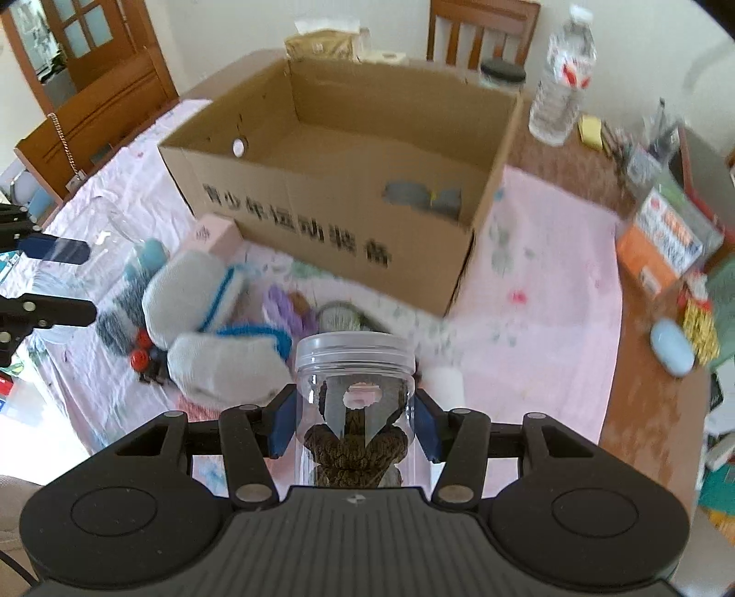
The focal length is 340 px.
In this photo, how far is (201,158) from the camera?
0.24 m

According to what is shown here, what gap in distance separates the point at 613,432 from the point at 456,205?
23.7 cm

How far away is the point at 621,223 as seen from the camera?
0.30 meters

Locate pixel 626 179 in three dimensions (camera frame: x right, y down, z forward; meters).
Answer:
(0.380, -0.190, 0.339)

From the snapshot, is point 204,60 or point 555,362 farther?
point 204,60

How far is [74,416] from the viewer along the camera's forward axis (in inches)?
9.27

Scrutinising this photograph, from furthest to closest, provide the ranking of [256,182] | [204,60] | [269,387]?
[204,60], [256,182], [269,387]

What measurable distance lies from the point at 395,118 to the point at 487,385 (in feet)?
1.02

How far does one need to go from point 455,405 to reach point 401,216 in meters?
0.13

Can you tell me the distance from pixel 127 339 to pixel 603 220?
49.7 centimetres

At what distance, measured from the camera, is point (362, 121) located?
0.38 m

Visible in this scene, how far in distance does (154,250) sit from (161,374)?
0.390ft

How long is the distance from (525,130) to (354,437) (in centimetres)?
50.3

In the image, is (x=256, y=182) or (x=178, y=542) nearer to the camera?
(x=178, y=542)

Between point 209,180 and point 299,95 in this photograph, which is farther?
point 299,95

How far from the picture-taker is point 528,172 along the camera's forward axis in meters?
0.36

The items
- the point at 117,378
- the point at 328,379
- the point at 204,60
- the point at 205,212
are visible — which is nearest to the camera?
the point at 328,379

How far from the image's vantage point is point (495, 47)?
0.84 m

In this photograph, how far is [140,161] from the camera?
418 millimetres

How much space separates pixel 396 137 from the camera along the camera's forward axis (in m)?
0.38

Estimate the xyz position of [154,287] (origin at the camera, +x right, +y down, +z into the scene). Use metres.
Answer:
(-0.152, -0.021, 0.227)

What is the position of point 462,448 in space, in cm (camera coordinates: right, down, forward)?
(2.5, 3.1, 7.3)

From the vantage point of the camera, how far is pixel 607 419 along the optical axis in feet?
0.71
